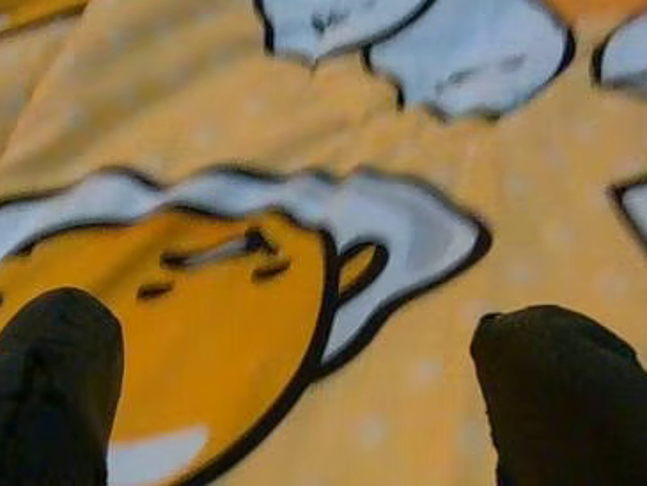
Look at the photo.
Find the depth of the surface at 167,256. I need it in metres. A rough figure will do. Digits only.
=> 0.24
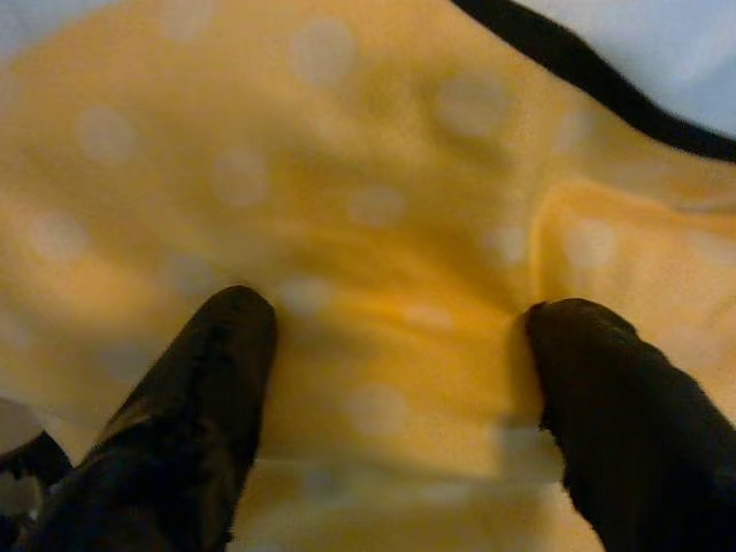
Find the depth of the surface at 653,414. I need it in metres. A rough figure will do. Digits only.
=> 0.06
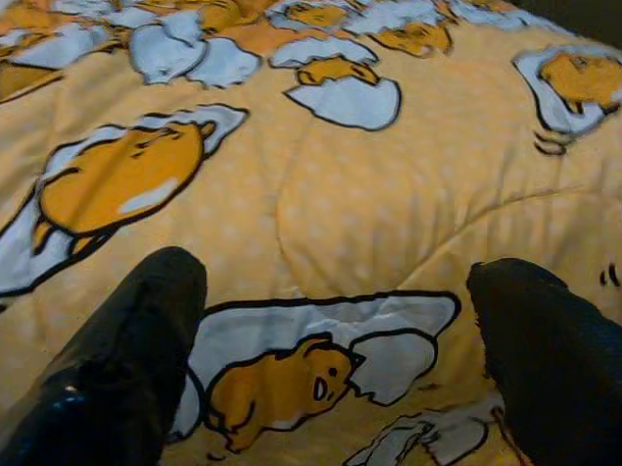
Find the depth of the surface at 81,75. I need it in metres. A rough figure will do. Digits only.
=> 0.42
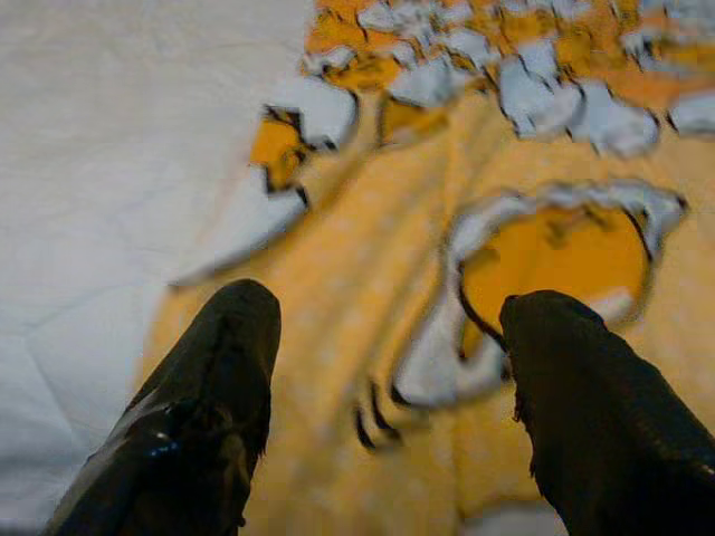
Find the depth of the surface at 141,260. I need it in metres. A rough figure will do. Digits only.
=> 0.34
